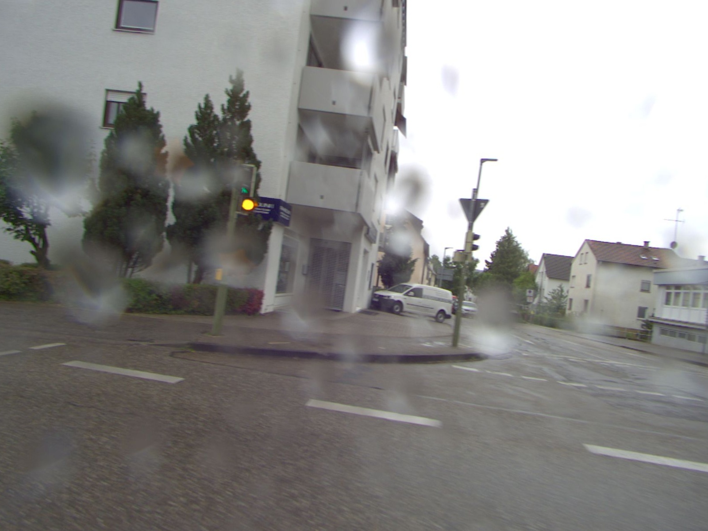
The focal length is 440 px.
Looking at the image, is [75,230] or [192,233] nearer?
[192,233]

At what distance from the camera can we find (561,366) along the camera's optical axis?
11.2 meters

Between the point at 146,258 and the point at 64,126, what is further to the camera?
the point at 64,126

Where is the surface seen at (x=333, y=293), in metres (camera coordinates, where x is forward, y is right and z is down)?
(16.61, -0.77, 1.02)

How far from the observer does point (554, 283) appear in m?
66.0

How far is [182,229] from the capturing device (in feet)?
32.8

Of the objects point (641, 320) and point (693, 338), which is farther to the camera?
point (641, 320)

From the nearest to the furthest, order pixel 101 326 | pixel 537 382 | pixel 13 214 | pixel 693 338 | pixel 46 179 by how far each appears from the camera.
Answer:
pixel 101 326
pixel 537 382
pixel 46 179
pixel 13 214
pixel 693 338

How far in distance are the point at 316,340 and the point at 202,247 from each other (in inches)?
134

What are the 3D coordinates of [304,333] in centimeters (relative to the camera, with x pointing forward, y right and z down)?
(944, -107, 142)

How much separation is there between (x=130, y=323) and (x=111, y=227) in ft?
6.78

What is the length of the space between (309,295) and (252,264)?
19.3 feet

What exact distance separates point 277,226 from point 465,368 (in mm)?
6665

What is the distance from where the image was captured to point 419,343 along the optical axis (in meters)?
11.1

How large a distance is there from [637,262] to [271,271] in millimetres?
47413

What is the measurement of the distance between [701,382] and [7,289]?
16.0m

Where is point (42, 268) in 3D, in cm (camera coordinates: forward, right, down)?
(1083, -749, 7)

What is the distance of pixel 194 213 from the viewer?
9.89 meters

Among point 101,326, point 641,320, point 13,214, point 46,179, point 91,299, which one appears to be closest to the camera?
point 101,326

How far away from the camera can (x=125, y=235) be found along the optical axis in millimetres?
9471

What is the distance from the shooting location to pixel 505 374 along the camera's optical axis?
8706mm

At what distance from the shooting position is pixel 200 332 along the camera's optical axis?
8.13 m

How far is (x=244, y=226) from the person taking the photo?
10.3 metres
